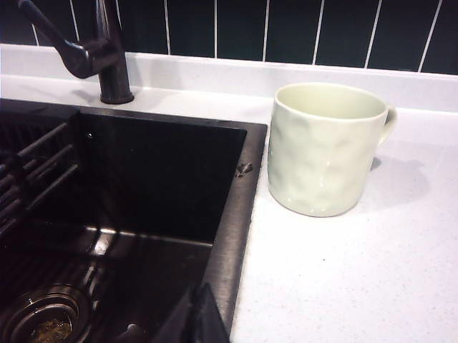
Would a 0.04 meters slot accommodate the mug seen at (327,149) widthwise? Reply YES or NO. NO
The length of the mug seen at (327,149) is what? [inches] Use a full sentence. In real life, the mug seen at (327,149) is about 4.8 inches long.
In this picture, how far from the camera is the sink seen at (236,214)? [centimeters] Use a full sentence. From the lens, the sink seen at (236,214) is about 27.7 centimeters away.
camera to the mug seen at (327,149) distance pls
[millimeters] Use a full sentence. The mug seen at (327,149) lies at roughly 246 millimeters from the camera.
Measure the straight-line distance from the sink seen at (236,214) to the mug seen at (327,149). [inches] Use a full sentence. The straight-line distance between the sink seen at (236,214) and the mug seen at (327,149) is 3.6 inches.
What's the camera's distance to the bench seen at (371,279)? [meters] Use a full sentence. Measured from the camera, the bench seen at (371,279) is 0.226 meters away.
